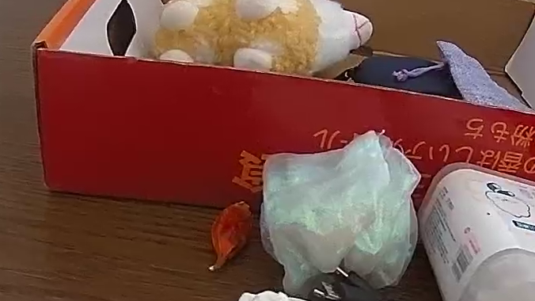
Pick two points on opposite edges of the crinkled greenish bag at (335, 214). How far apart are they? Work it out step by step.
Real size ≈ 5.5 cm
Endpoints: (260, 222), (414, 206)
Apparent size = √((414 - 260)² + (222 - 206)²) = 155 px
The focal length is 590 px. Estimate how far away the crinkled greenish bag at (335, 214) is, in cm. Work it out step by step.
Distance = focal length · real size / apparent size = 590 · 5.5 / 155 = 20.9 cm
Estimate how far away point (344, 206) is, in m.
0.198
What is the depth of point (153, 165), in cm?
24.8
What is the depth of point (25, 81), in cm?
34.8
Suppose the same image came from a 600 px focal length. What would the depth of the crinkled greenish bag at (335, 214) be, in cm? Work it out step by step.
Distance = focal length · real size / apparent size = 600 · 5.5 / 155 = 21.3 cm
